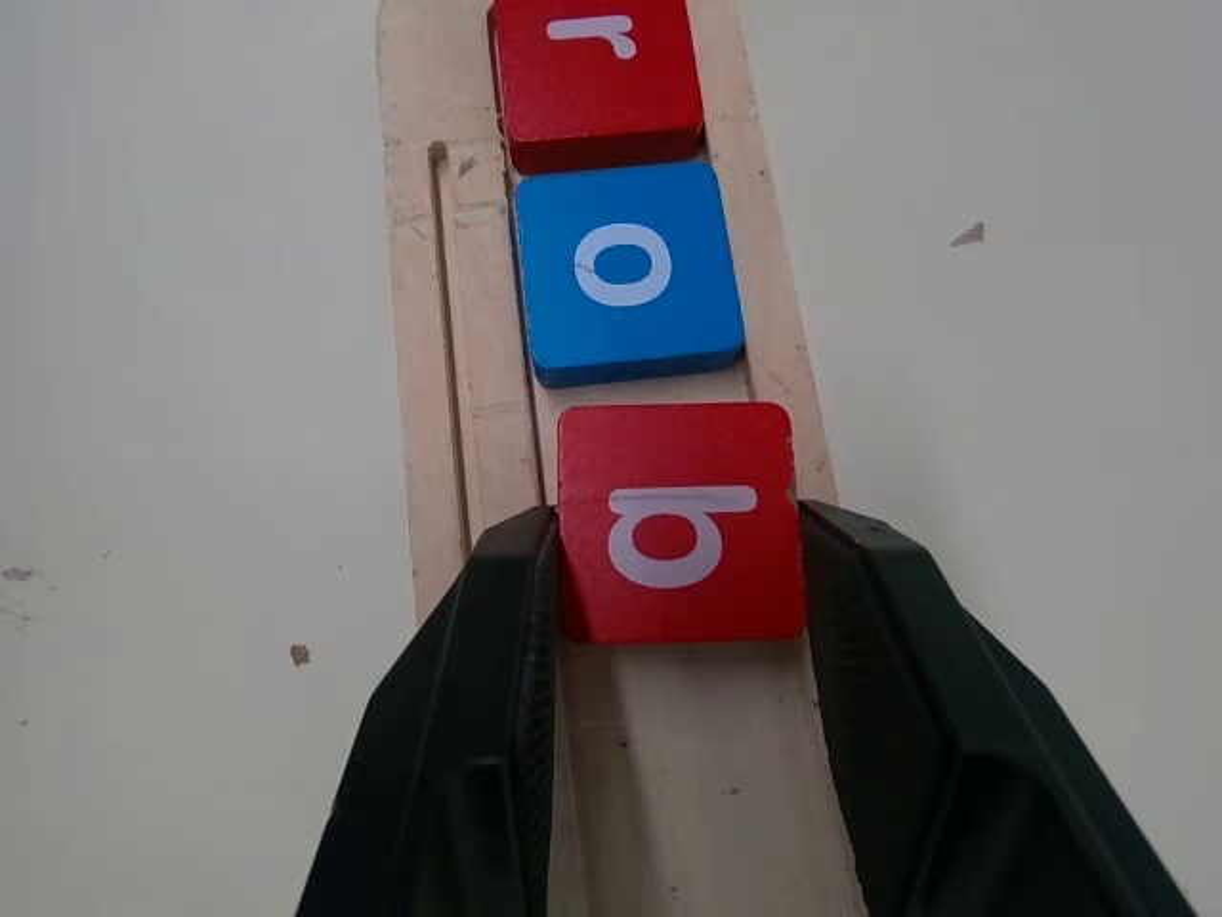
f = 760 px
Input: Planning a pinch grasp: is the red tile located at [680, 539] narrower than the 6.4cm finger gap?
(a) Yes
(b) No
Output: a
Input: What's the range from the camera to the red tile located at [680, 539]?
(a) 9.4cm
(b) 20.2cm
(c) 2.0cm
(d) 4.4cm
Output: a
